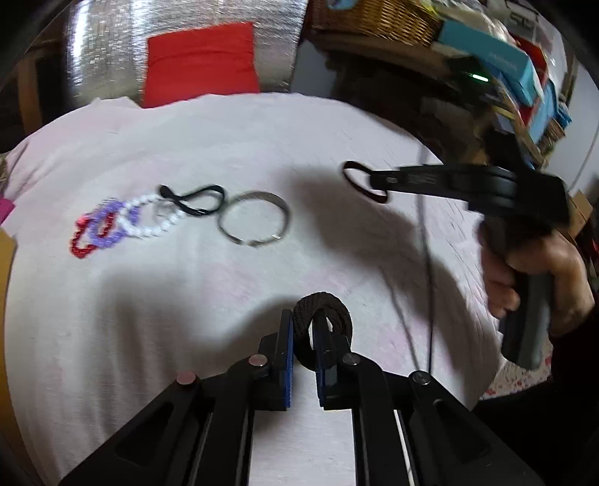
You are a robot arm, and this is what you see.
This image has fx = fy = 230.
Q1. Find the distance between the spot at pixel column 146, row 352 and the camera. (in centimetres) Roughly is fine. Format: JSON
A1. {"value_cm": 13}

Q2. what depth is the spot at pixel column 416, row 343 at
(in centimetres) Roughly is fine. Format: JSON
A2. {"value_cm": 17}

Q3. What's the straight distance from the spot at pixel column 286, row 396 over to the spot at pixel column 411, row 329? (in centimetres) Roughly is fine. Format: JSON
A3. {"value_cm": 15}

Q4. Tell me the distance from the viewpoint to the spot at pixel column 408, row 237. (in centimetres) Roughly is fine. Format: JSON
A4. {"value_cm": 25}

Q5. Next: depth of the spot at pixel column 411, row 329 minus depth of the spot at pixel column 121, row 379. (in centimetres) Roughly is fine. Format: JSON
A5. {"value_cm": 7}

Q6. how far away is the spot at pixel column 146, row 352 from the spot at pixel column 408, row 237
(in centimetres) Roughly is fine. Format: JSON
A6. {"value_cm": 28}

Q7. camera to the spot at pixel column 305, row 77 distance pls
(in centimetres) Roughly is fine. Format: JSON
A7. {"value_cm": 85}

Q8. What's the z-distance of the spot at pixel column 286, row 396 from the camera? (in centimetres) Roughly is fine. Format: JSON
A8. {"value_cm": 6}

